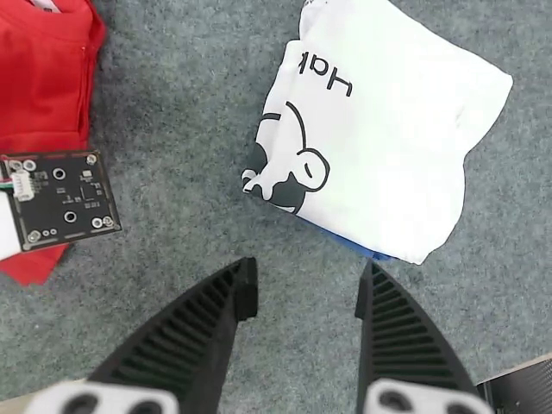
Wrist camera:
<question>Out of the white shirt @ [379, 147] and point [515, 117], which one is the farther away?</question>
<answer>point [515, 117]</answer>
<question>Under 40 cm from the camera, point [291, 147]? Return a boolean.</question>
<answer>true</answer>
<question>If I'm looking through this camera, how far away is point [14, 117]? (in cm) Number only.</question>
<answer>23.2</answer>
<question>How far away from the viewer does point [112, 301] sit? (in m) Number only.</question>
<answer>0.263</answer>
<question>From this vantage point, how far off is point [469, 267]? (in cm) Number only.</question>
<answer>32.7</answer>
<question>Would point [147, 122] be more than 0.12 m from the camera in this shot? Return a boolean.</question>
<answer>true</answer>
